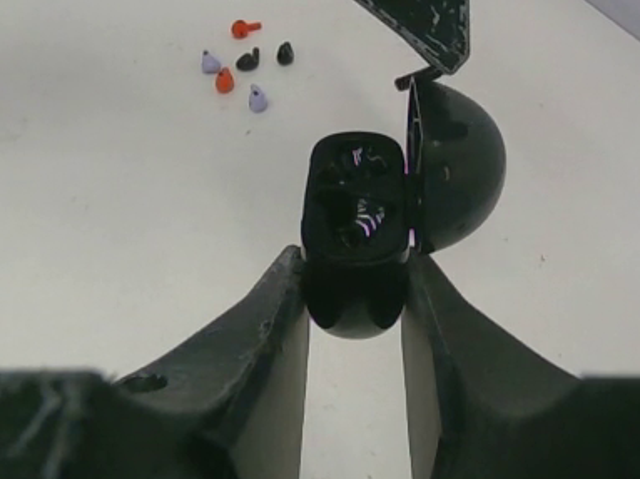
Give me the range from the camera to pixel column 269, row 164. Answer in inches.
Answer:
18.9 in
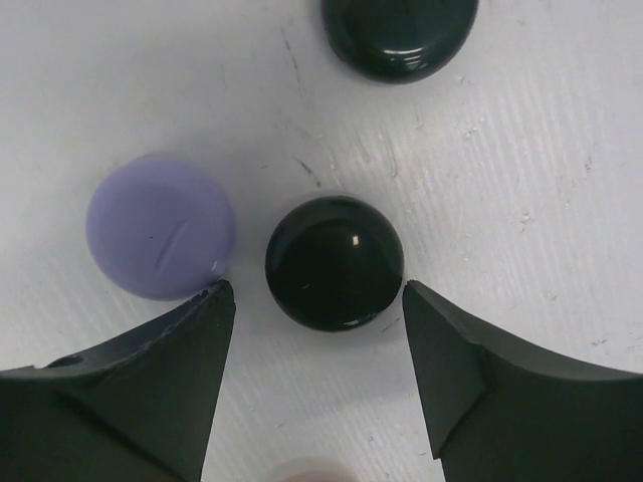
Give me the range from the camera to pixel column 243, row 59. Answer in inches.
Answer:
5.4 in
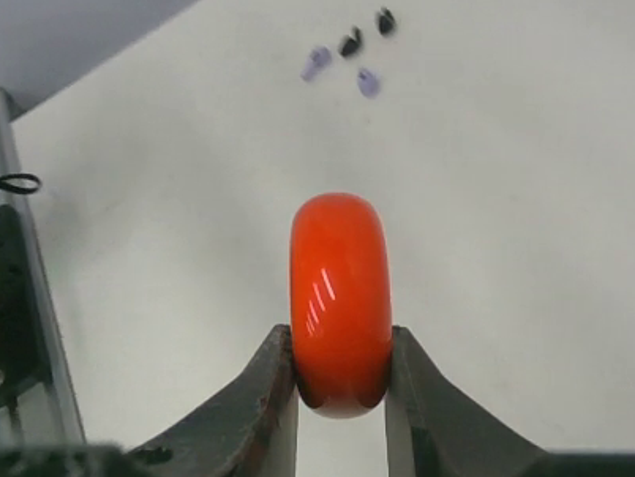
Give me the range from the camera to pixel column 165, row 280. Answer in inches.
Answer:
17.4 in
